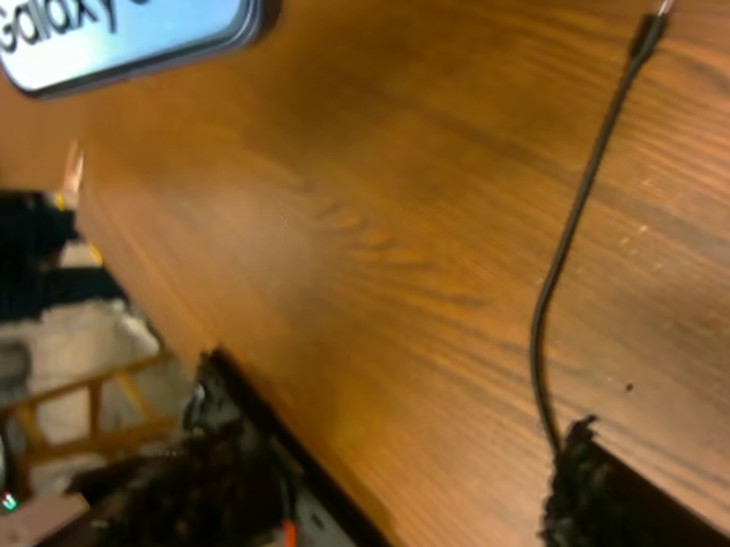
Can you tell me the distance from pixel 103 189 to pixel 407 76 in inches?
20.93

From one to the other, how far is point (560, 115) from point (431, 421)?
21.1cm

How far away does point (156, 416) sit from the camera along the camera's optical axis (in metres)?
2.369

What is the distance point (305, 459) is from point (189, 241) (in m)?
0.265

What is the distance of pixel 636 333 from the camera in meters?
0.250

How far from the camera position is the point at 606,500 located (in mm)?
71

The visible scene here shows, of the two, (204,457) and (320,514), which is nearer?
(204,457)

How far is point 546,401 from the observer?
0.943 ft

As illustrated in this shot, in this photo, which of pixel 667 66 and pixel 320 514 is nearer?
pixel 667 66

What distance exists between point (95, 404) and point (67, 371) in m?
1.199

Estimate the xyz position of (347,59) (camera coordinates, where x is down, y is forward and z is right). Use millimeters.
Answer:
(-158, 376, -12)

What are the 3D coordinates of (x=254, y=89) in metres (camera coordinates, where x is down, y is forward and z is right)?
(-0.164, 0.459, -0.097)

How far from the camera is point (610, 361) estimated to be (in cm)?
26.0

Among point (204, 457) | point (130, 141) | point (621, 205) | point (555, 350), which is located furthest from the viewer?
point (130, 141)

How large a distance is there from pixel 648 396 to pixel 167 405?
2505 mm

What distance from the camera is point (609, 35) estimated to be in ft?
0.814

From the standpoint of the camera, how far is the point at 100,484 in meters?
0.332

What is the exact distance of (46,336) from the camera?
11.726 ft

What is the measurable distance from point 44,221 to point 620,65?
6.141ft

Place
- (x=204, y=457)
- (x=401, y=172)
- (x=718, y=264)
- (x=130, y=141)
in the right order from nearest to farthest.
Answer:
1. (x=204, y=457)
2. (x=718, y=264)
3. (x=401, y=172)
4. (x=130, y=141)

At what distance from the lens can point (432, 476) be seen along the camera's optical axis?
0.349 metres

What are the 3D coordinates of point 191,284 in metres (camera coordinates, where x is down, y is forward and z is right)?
(0.012, 0.562, -0.185)

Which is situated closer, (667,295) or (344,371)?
(667,295)
